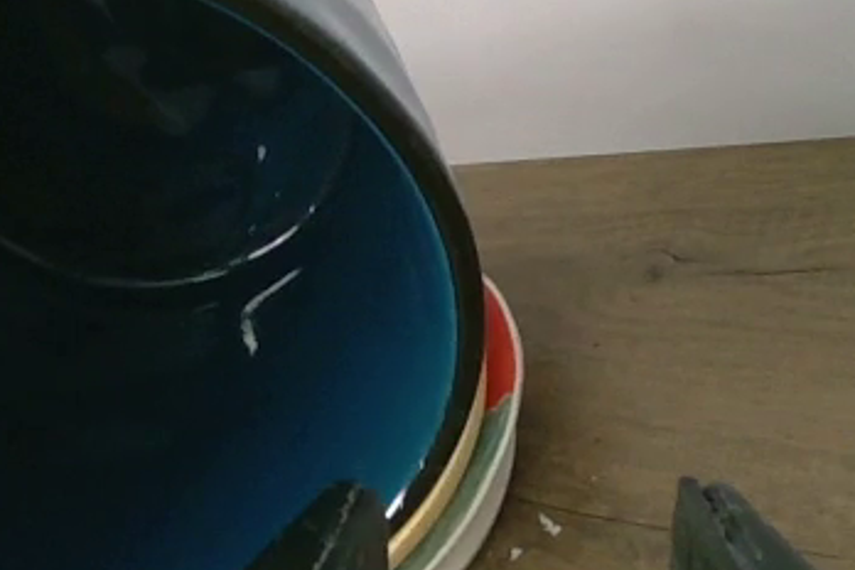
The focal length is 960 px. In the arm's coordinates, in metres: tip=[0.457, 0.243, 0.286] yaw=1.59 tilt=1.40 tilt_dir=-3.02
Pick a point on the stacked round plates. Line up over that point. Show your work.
Stacked round plates: at (490, 428)
Spot straight below the gripper: below the image
Offset right in the image ≈ -0.149 m
Offset up in the image ≈ 0.230 m
Image right, in the arm's axes = (cos(yaw), sin(yaw)) = (cos(1.59), sin(1.59)) = (-0.019, 1.000)
Image up, in the arm's axes = (-sin(yaw), cos(yaw)) = (-1.000, -0.019)
Move = offset right × image right + offset up × image up = -0.149 × (-0.019, 1.000) + 0.230 × (-1.000, -0.019) = (-0.227, -0.153) m
Target = tip + move = (0.457, 0.243) + (-0.227, -0.153) = (0.230, 0.090) m
Length of the move = √((-0.227)² + (-0.153)²) = 0.274 m
Lined up before the move (within 0.02 m)? 0.274 ≥ 0.02, so no
